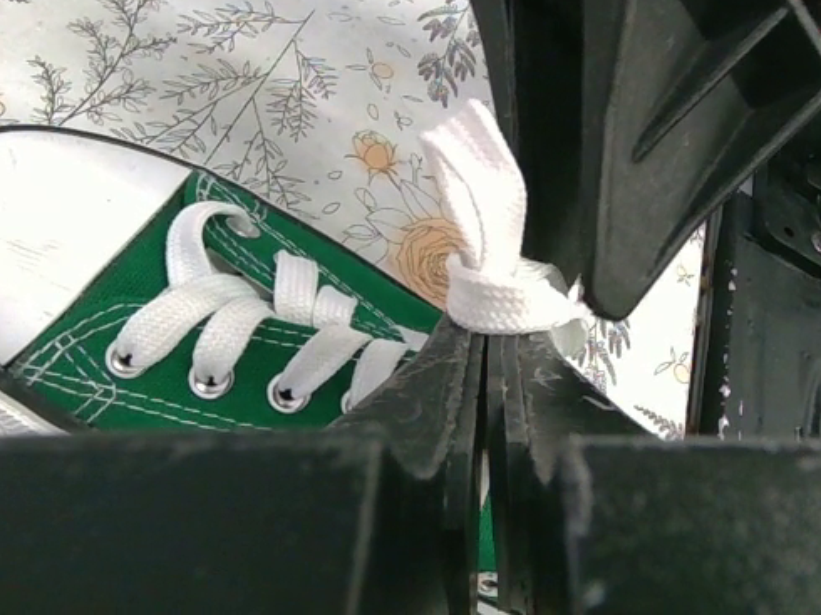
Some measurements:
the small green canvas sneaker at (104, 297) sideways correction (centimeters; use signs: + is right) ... -9
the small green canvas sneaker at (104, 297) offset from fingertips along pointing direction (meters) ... 0.01
